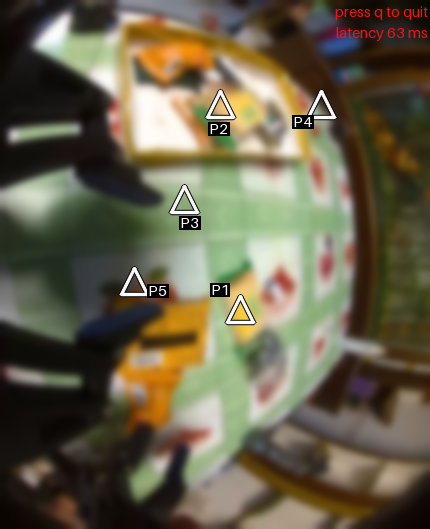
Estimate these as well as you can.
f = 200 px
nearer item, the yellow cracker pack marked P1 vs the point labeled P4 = yellow cracker pack marked P1
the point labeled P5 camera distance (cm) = 17.1
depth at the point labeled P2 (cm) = 17.1
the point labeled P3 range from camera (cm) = 19.9
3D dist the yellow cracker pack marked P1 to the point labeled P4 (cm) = 151.6
